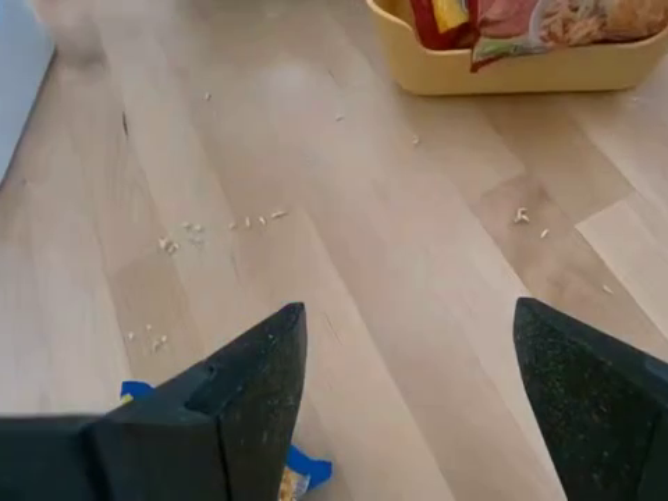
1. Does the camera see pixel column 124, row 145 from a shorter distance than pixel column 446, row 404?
No.
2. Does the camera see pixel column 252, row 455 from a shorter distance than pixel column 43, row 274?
Yes.
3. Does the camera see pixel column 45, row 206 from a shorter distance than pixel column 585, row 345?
No.
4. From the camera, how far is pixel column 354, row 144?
12.8 in, roughly.
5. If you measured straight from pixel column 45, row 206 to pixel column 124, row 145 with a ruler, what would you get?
My estimate is 2.9 in.
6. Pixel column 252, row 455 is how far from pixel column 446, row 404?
Roughly 7.5 in in a straight line.
